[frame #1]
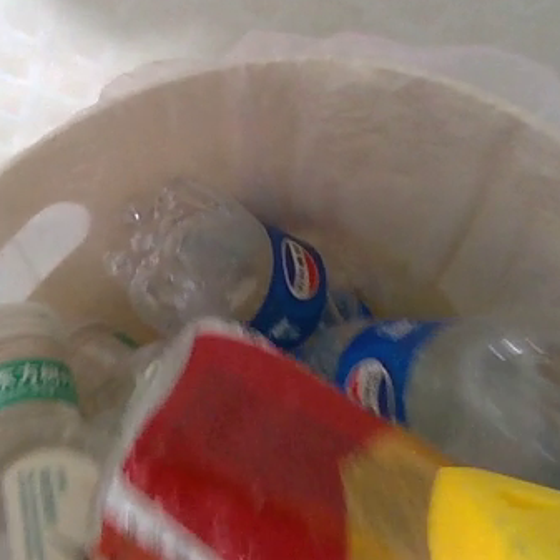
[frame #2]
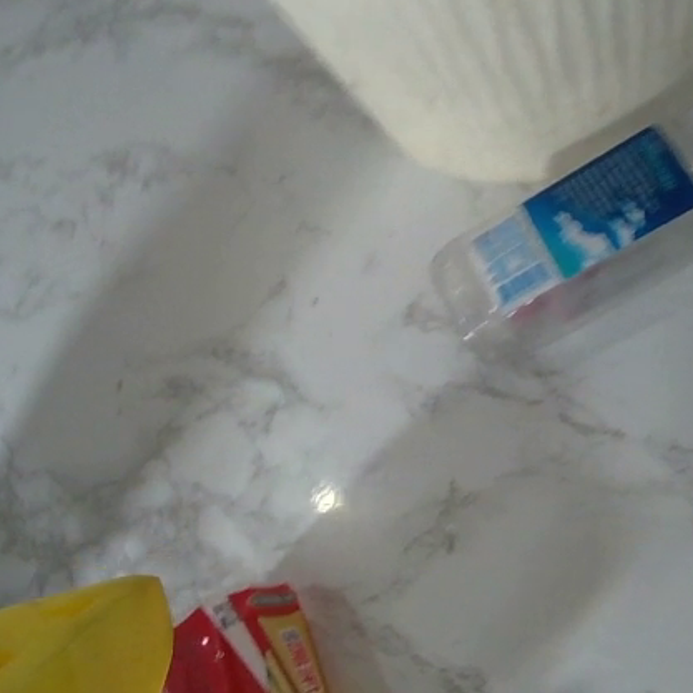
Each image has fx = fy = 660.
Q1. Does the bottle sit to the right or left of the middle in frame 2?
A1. Right.

